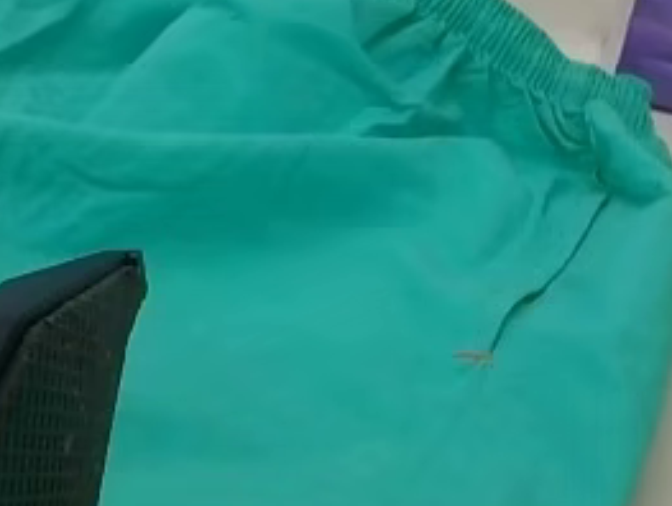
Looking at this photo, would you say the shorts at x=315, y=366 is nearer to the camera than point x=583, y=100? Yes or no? yes
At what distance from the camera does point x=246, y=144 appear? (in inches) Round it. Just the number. 11
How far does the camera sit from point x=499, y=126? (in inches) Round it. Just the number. 14
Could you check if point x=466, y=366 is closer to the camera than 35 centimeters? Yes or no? yes
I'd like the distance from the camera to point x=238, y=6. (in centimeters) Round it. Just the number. 34
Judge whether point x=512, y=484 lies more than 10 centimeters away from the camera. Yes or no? yes
